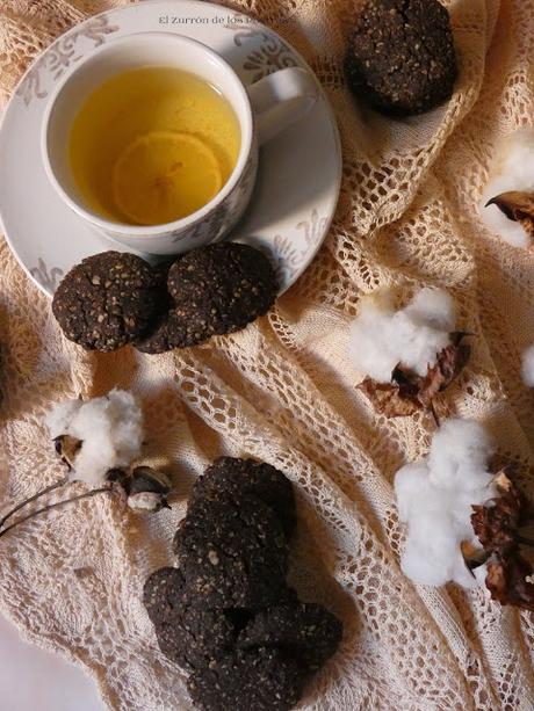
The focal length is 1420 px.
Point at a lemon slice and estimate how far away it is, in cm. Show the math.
Pixel: (165, 178)
Edges: (114, 194), (217, 160)
Apparent span = √((217 - 114)² + (194 - 160)²) = 108 px
Actual span ≈ 4.9 cm
Distance = focal length × actual span / apparent span = 1420 × 4.9 / 108 = 64.4 cm
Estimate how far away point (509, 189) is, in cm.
63.7
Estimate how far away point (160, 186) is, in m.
0.633
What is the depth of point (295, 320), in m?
0.653
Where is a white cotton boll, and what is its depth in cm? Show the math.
Pixel: (444, 503)
Edges: (426, 583), (462, 420)
Apparent span = √((462 - 426)² + (583 - 420)²) = 167 px
Actual span ≈ 7.2 cm
Distance = focal length × actual span / apparent span = 1420 × 7.2 / 167 = 61.2 cm
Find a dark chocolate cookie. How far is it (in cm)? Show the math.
Pixel: (232, 553)
Edges: (190, 506), (274, 602)
Apparent span = √((274 - 190)² + (602 - 506)²) = 128 px
Actual span ≈ 5.5 cm
Distance = focal length × actual span / apparent span = 1420 × 5.5 / 128 = 61.0 cm
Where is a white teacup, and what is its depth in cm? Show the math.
Pixel: (214, 70)
Edges: (42, 153), (311, 107)
Apparent span = √((311 - 42)² + (153 - 107)²) = 273 px
Actual span ≈ 11.6 cm
Distance = focal length × actual span / apparent span = 1420 × 11.6 / 273 = 60.3 cm
